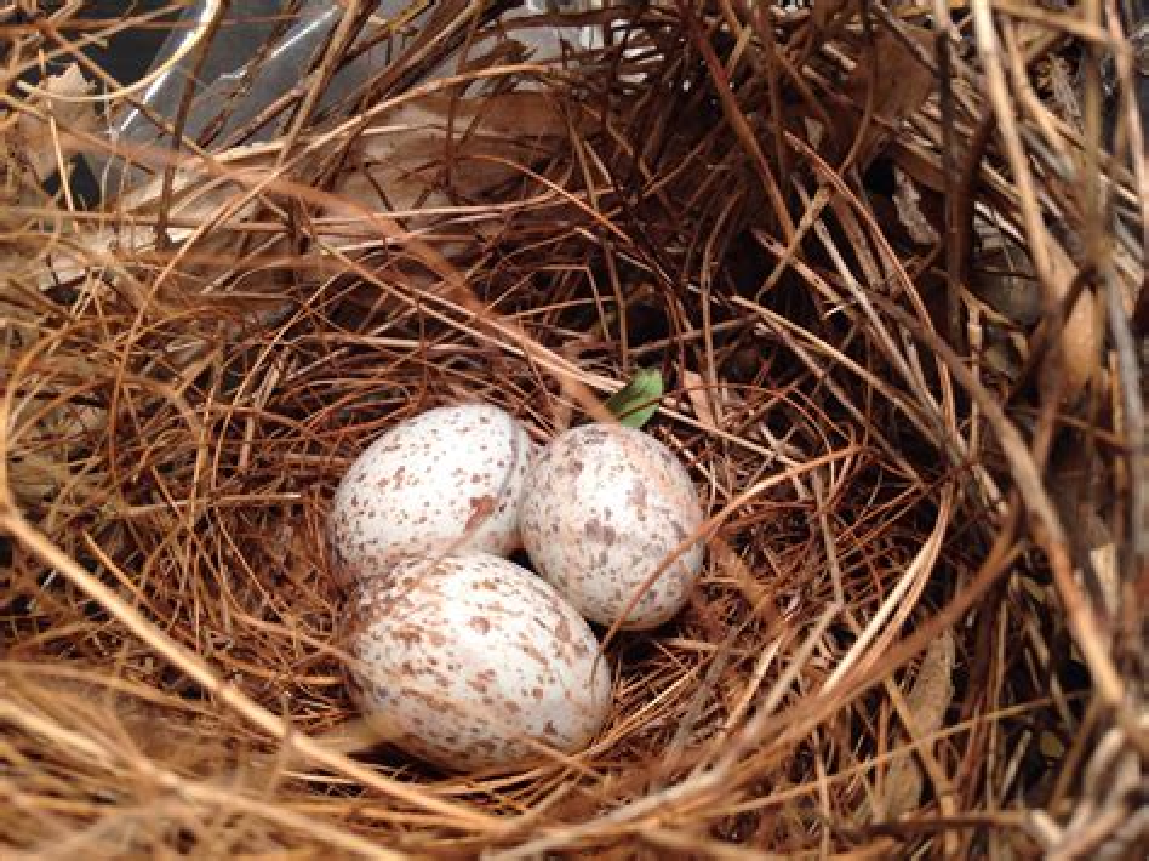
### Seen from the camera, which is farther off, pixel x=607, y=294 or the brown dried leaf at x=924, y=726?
pixel x=607, y=294

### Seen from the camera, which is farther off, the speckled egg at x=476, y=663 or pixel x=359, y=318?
pixel x=359, y=318

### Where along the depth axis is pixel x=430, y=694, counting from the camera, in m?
0.129 metres

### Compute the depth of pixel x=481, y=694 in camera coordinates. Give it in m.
0.131 metres

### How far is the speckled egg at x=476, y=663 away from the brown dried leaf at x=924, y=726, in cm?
3.0 centimetres

